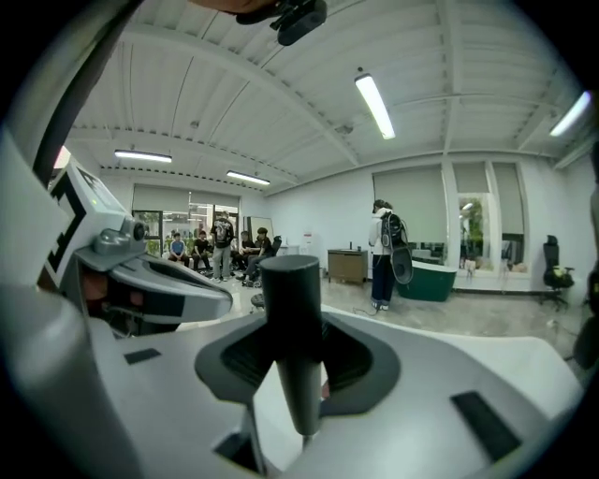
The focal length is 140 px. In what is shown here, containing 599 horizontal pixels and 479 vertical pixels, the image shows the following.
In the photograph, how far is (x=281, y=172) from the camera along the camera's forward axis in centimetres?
362.7

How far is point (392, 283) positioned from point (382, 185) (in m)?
2.295

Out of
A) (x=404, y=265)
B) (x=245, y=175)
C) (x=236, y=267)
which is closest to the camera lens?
(x=404, y=265)

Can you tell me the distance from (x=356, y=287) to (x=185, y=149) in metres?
4.281

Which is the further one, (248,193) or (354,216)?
(248,193)

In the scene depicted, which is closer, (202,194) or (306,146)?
(306,146)

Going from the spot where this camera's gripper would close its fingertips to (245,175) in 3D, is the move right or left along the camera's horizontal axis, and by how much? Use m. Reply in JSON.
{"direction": "left", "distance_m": 1.302}

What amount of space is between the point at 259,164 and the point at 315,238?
8.034 ft

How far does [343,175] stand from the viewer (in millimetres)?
3395

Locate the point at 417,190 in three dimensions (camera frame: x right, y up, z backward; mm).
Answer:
(2482, 1098, -2379)

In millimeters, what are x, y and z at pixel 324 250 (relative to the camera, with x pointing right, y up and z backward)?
(659, -220, -3827)

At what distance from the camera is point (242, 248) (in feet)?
12.704

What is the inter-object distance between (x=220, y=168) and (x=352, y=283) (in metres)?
4.382

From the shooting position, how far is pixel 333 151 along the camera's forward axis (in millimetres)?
2708

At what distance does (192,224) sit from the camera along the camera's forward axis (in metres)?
3.794

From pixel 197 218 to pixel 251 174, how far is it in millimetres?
2220

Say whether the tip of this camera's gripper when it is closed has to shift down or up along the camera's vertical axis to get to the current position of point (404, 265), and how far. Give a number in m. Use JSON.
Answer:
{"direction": "down", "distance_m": 0.244}

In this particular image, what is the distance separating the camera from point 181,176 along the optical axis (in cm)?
316.6

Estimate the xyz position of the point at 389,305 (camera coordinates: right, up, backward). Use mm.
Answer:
(1364, -964, -1841)

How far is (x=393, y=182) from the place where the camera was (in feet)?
8.864

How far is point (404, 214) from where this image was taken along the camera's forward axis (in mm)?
2616

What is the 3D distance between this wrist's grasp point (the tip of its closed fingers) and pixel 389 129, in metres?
2.473

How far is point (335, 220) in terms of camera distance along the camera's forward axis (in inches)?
141.53

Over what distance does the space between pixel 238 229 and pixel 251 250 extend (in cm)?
147.1

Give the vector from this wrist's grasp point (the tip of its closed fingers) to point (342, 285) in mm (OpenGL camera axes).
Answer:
(886, -864, -2732)

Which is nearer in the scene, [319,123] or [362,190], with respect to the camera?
[319,123]

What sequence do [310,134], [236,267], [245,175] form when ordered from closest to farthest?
[310,134], [245,175], [236,267]
